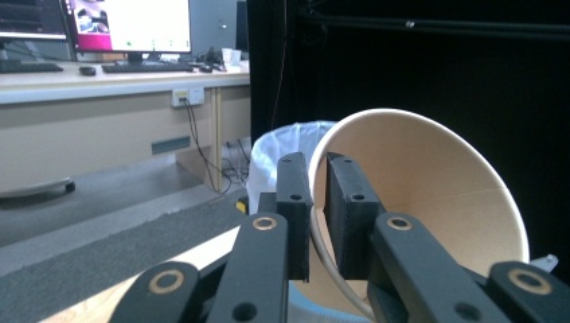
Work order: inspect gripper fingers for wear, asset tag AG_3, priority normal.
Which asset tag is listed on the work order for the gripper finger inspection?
AG_3

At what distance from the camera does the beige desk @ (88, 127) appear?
1.3 meters

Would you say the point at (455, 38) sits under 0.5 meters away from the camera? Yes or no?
No

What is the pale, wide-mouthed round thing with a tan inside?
A cup-like container

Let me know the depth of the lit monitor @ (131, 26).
1.6 meters

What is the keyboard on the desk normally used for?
It is used for typing text and commands into a computer.

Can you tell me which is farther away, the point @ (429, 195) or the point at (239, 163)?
The point at (239, 163)

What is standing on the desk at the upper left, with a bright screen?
A computer monitor

